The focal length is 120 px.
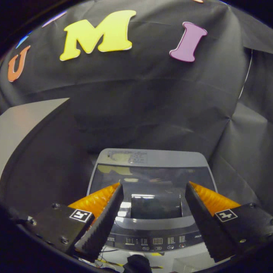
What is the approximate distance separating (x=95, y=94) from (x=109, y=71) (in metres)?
0.159

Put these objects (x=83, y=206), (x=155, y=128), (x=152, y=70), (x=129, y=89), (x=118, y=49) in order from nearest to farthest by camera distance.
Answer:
(x=83, y=206) < (x=118, y=49) < (x=152, y=70) < (x=129, y=89) < (x=155, y=128)

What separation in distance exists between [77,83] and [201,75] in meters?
0.635

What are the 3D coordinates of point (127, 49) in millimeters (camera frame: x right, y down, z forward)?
(-62, -435, 402)

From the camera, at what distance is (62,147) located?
271 millimetres

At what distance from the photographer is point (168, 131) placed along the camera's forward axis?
0.803m

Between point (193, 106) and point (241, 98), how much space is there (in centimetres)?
29.6

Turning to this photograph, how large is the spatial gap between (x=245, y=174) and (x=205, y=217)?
2.052ft

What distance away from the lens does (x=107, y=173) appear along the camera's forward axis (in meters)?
0.326

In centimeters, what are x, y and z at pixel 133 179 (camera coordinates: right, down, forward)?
(-1.3, 13.3, 30.9)

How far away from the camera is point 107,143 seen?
91.0cm

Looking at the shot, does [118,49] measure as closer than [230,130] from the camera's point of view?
Yes

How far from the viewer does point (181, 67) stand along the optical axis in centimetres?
48.0

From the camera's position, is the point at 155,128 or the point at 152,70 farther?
the point at 155,128

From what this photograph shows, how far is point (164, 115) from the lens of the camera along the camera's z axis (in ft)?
2.354

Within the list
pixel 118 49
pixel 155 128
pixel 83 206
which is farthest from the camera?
pixel 155 128

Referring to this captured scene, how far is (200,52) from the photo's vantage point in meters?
0.392

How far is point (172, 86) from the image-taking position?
0.569m

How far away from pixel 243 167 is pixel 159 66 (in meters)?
0.723

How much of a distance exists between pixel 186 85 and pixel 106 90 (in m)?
0.420

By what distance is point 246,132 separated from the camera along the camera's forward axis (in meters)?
0.422

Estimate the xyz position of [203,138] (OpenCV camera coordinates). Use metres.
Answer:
(0.418, 0.017, 0.683)

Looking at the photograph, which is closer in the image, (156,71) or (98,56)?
(98,56)
